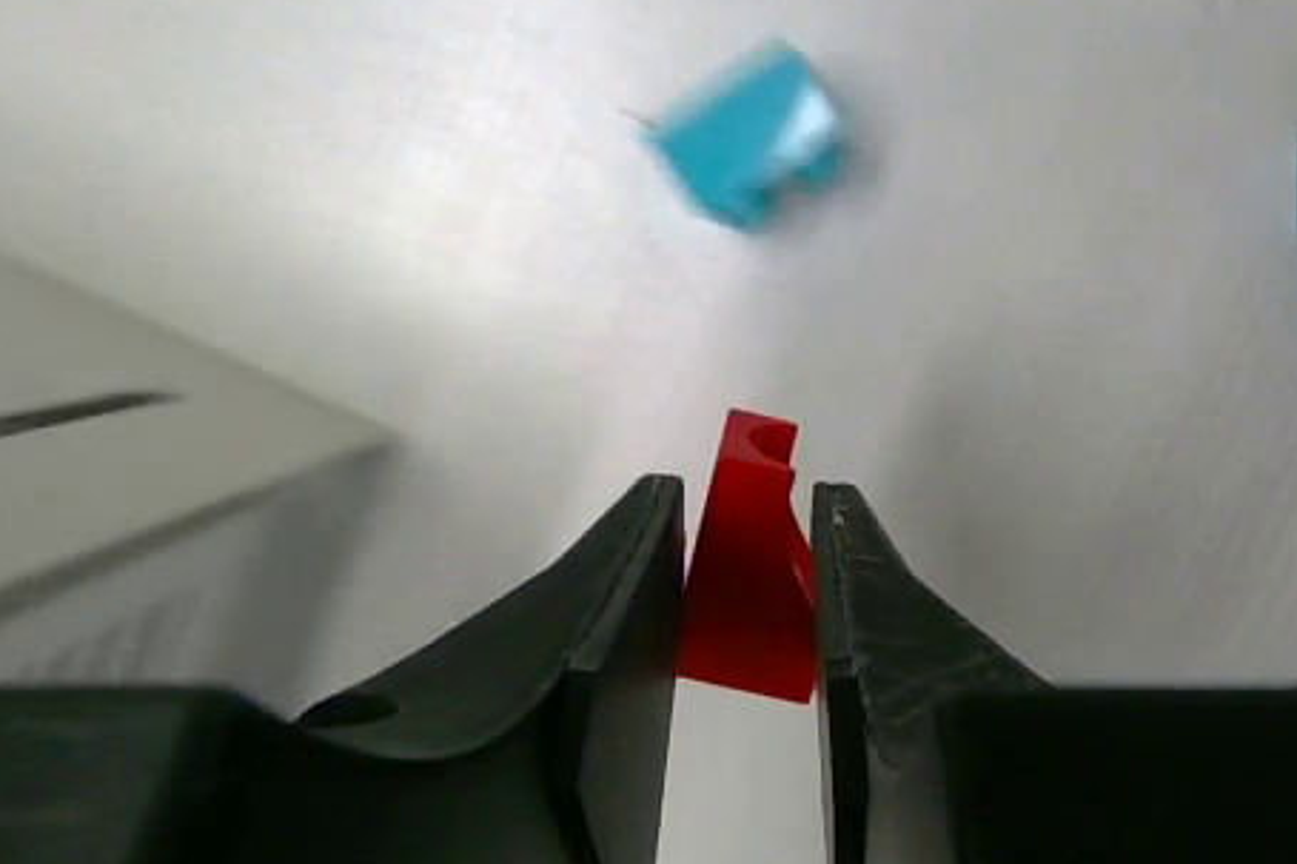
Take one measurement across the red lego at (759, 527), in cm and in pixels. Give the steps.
Real size ≈ 3.5 cm
Opposite edges: (746, 690), (768, 418)
Size in the image = √((768 - 746)² + (690 - 418)²) = 273 px
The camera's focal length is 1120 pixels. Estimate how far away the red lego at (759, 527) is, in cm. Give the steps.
Depth = focal length · real size / size in the image = 1120 · 3.5 / 273 = 14.4 cm
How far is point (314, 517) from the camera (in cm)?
23.9
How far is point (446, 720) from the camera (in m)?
0.072
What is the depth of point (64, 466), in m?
0.169
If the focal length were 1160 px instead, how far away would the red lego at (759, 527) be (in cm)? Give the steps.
Depth = focal length · real size / size in the image = 1160 · 3.5 / 273 = 14.9 cm
